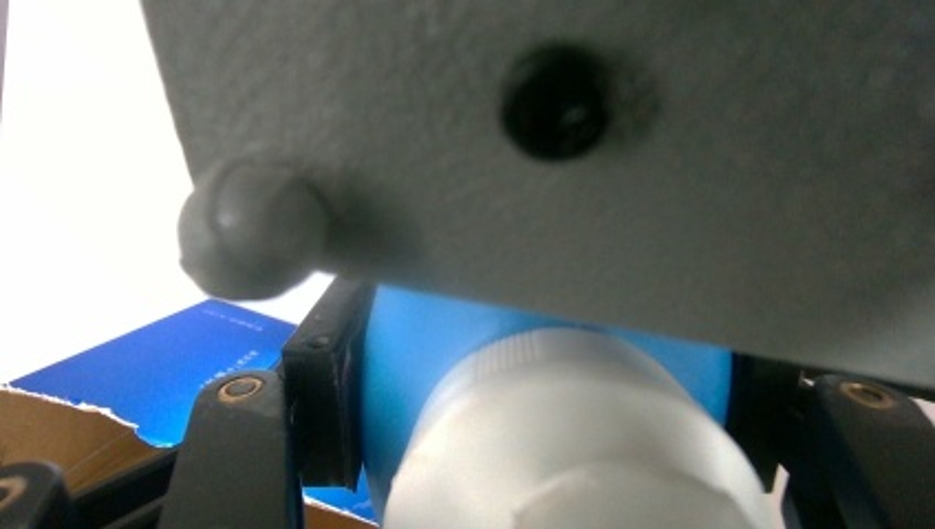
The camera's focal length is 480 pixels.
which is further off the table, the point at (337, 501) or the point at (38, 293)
The point at (337, 501)
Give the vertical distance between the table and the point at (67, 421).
~12.0 cm
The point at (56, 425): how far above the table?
~12.7 cm
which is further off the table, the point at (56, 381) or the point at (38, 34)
The point at (56, 381)
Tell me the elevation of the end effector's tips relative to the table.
~21.1 cm
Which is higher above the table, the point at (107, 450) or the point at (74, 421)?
The point at (74, 421)
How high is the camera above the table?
~32.0 cm
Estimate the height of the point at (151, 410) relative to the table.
~13.6 cm
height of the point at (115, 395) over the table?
~13.6 cm
